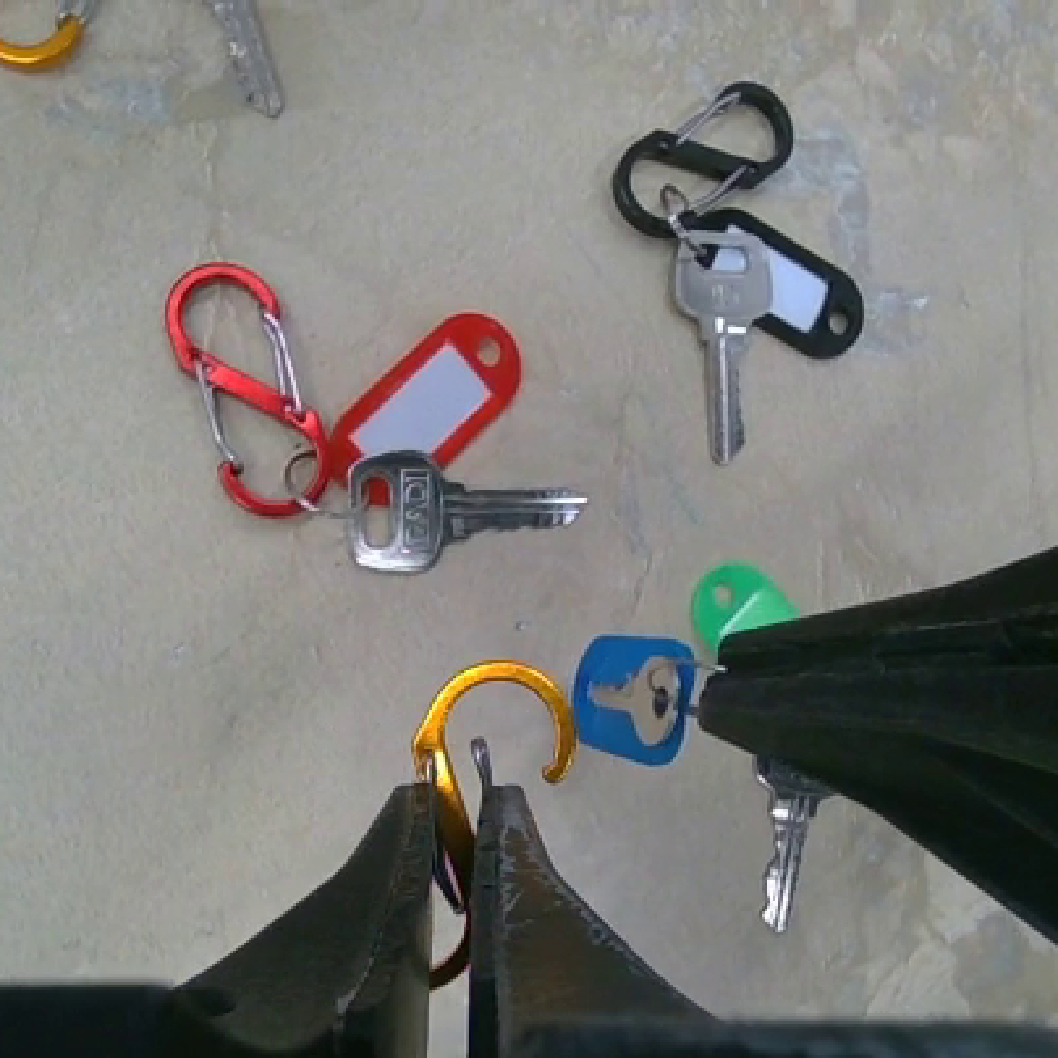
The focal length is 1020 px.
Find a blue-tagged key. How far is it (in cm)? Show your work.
Location: (629, 700)
Edges: (621, 755), (643, 636)
Span in the image = sqrt((643 - 621)^2 + (755 - 636)^2) = 121 px
Real span: about 2.1 cm
Distance = focal length * real span / span in the image = 1020 * 2.1 / 121 = 17.7 cm
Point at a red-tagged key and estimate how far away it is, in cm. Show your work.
Location: (456, 381)
Edges: (391, 372), (462, 449)
Span in the image = sqrt((462 - 391)^2 + (449 - 372)^2) = 105 px
Real span: about 2.1 cm
Distance = focal length * real span / span in the image = 1020 * 2.1 / 105 = 20.4 cm
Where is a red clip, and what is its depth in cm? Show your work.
Location: (218, 378)
Edges: (204, 407), (293, 375)
Span in the image = sqrt((293 - 204)^2 + (407 - 375)^2) = 95 px
Real span: about 1.9 cm
Distance = focal length * real span / span in the image = 1020 * 1.9 / 95 = 20.4 cm
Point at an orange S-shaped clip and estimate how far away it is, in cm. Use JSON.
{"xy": [433, 766], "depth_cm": 14.7}
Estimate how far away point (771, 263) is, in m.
0.240
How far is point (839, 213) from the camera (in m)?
0.250
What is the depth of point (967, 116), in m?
0.263
